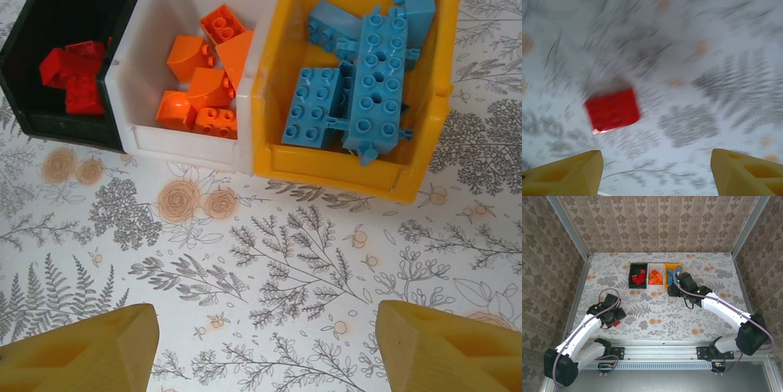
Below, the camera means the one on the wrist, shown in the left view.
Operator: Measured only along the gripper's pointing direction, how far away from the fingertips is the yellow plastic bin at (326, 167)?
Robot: Approx. 14.6 cm.
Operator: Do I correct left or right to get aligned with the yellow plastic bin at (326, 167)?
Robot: Right.
